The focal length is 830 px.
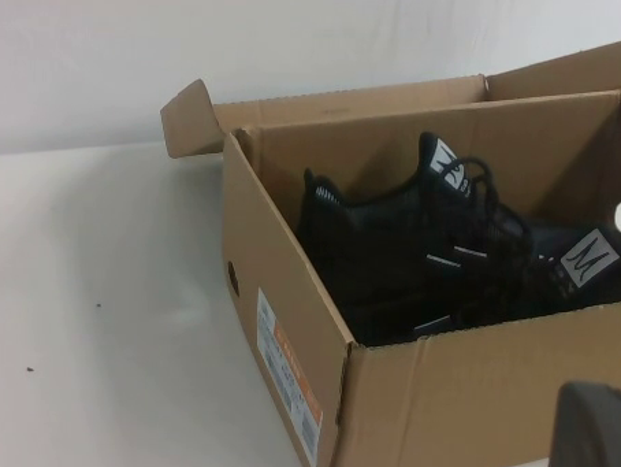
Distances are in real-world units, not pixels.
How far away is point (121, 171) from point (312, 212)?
0.867 feet

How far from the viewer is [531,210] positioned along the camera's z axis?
0.676 meters

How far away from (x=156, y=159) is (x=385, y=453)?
1.326 feet

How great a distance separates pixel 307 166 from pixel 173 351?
0.505ft

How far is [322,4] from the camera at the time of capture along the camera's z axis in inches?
30.17

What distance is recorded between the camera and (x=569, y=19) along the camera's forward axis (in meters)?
0.866

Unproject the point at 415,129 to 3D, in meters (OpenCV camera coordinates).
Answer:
(0.073, -0.072, 0.583)

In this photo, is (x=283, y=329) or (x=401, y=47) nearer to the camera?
(x=283, y=329)

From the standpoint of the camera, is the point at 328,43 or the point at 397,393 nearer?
the point at 397,393

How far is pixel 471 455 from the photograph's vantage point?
0.466 metres

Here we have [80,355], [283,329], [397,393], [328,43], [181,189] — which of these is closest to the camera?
[397,393]

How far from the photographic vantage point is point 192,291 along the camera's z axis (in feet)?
1.971

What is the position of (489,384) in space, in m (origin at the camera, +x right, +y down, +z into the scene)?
(0.092, 0.078, 0.426)

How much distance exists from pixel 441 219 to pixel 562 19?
0.416 metres

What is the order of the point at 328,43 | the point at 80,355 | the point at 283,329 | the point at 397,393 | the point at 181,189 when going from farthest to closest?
the point at 328,43
the point at 181,189
the point at 80,355
the point at 283,329
the point at 397,393

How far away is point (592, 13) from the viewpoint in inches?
34.21

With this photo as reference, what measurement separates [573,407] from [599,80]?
24.59 inches

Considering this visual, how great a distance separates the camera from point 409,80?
2.784 ft

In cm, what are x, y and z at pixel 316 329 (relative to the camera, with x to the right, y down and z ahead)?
(0.3, 4.8, 41.5)

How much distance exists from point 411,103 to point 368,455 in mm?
454

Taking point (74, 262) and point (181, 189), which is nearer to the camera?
point (74, 262)

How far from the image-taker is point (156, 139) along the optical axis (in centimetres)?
79.2

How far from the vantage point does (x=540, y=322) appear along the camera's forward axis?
41.0cm
